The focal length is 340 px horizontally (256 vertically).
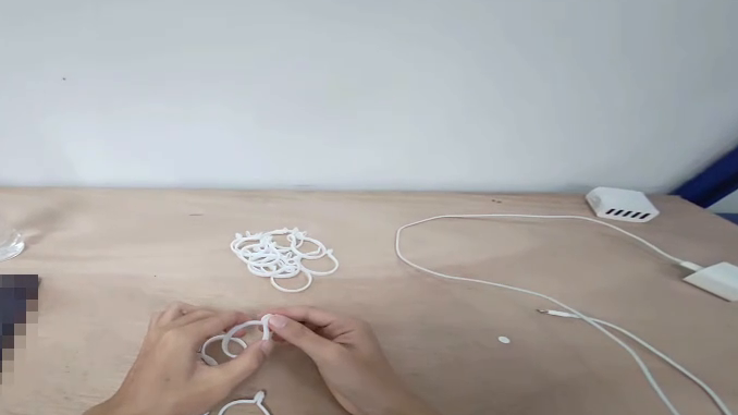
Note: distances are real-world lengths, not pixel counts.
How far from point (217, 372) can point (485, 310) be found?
30.2 cm

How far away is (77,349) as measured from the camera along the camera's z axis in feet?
0.716

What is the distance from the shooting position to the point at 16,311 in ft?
0.775

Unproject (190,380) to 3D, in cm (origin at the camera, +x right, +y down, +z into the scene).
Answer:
(-10.4, 14.6, 17.6)

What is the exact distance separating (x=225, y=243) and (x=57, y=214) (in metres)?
0.287

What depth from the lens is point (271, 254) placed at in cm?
39.5

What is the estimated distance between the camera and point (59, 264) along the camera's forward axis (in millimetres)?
297

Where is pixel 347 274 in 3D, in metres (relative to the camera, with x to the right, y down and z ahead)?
(-0.023, 0.104, 0.419)

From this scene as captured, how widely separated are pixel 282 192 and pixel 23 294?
43.0cm

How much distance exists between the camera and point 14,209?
369mm

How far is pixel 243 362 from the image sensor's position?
20.3 cm

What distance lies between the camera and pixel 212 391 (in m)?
0.181

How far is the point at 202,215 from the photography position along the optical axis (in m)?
0.462

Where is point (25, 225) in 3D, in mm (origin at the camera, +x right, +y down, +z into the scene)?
(-478, 19, 348)

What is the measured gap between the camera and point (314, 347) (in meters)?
0.238
